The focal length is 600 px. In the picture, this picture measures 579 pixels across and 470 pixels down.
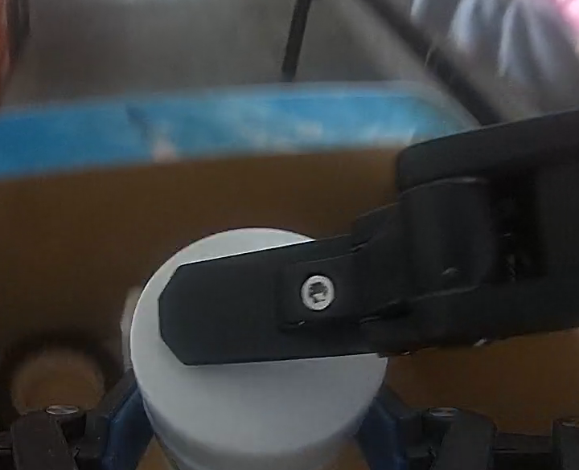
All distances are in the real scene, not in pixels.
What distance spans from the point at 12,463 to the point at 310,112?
43.1 cm

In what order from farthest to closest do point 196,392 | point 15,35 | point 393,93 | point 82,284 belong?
point 15,35 > point 393,93 > point 82,284 > point 196,392

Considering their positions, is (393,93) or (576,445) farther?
(393,93)

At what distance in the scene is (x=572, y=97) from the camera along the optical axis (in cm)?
55.2

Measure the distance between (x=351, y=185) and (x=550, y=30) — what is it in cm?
47.4

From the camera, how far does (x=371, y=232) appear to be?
82 mm

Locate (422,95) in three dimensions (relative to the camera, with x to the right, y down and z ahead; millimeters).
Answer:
(127, -132, 551)

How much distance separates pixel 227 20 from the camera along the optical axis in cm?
165.5

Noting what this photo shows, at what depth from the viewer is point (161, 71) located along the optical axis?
1384 mm

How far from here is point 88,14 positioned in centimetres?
155.2

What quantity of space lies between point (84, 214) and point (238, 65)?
1.301 metres

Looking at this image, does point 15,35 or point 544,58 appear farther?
point 15,35

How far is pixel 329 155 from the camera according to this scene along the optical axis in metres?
0.262

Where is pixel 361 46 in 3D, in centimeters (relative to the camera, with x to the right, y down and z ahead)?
(13.8, -35.7, 109.8)

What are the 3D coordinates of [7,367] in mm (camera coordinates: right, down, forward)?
(-128, 61, 249)

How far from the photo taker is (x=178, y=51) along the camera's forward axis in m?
1.467

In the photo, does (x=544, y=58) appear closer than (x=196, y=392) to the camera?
No

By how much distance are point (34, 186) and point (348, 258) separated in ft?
0.559

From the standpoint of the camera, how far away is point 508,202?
70 mm

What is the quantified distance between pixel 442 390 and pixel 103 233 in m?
0.188

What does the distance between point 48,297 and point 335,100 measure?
0.331 meters

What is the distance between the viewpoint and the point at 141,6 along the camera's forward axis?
164.2 cm

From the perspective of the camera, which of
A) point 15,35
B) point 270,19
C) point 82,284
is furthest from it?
point 270,19
